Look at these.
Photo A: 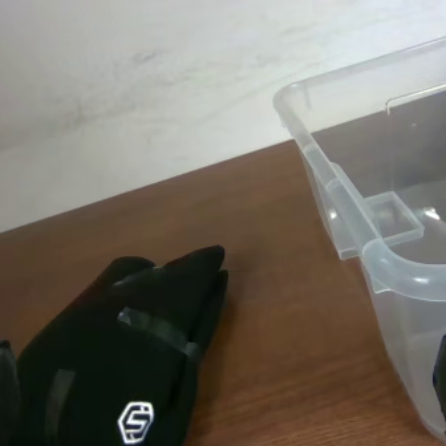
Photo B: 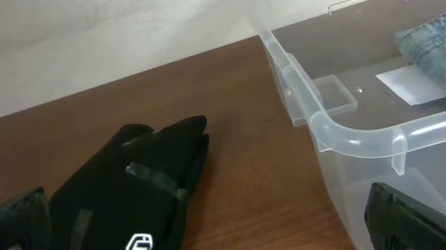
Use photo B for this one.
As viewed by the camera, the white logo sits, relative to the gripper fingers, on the left.
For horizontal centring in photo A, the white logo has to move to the right.
